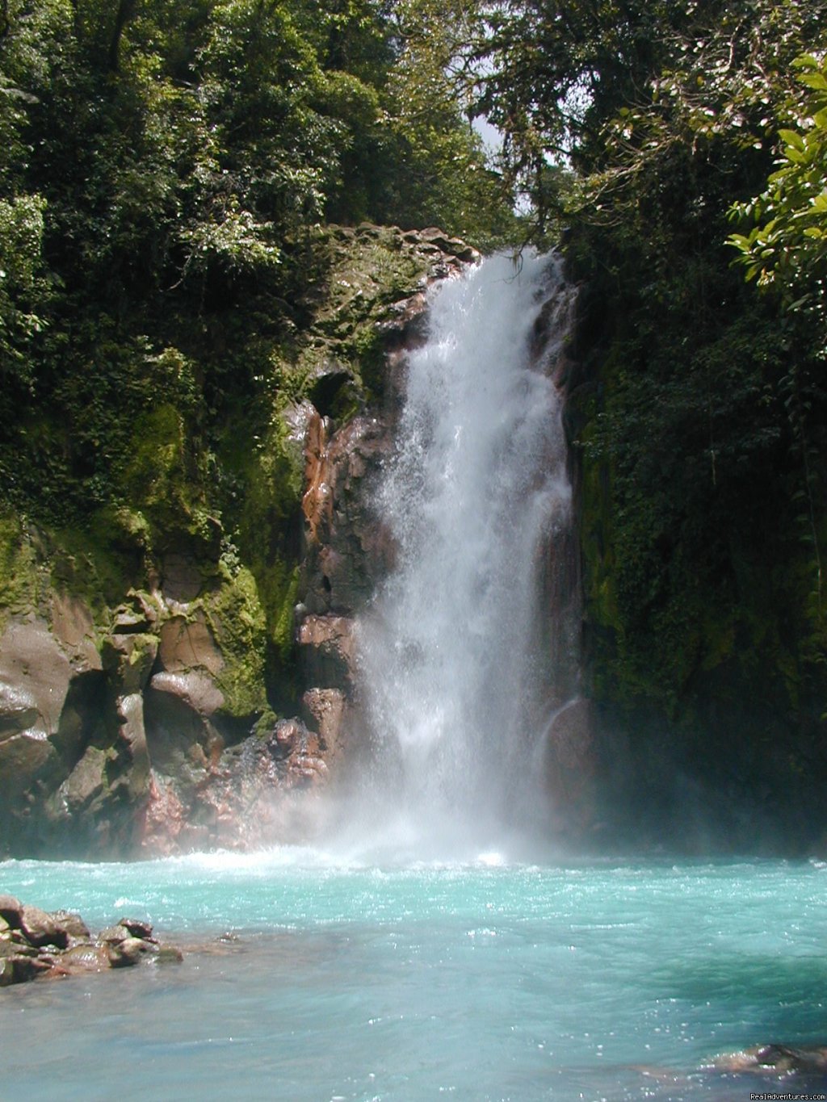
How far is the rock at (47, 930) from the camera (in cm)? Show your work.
Edge pixels: (20, 928), (65, 928)
Real size ≈ 29.8 cm
Size in the image = 65 − 20 = 45 px
Focal length ≈ 980 px
Depth = focal length × real size / size in the image = 980 × 29.8 / 45 = 649.0 cm
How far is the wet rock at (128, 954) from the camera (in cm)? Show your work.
Edge pixels: (109, 962), (156, 944)
Real size ≈ 32.7 cm
Size in the image = √((156 − 109)² + (962 − 944)²) = 50 px
Depth = focal length × real size / size in the image = 980 × 32.7 / 50 = 640.9 cm
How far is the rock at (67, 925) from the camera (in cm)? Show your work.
Edge pixels: (61, 910), (85, 940)
Real size ≈ 26.9 cm
Size in the image = √((85 − 61)² + (940 − 910)²) = 38 px
Depth = focal length × real size / size in the image = 980 × 26.9 / 38 = 693.7 cm
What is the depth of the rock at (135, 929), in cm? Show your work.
Edge pixels: (117, 923), (152, 933)
Real size ≈ 25.2 cm
Size in the image = √((152 − 117)² + (933 − 923)²) = 36 px
Depth = focal length × real size / size in the image = 980 × 25.2 / 36 = 686.0 cm
